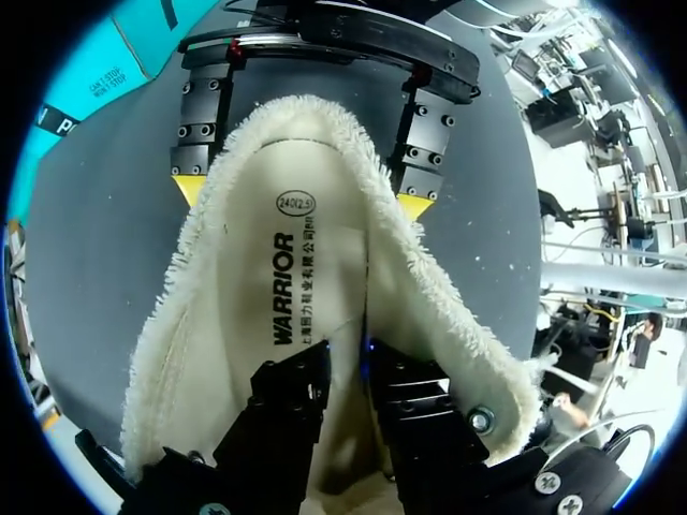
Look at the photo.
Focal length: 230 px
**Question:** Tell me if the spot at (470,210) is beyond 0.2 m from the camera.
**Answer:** no

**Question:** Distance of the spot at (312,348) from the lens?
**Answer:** 0.095 m

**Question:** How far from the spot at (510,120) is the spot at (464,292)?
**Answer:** 0.214 m

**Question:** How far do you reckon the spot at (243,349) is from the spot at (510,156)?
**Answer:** 0.268 m

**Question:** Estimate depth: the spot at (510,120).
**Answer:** 0.172 m

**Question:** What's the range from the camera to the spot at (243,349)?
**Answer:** 0.090 m

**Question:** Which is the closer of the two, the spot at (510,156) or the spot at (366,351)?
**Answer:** the spot at (366,351)

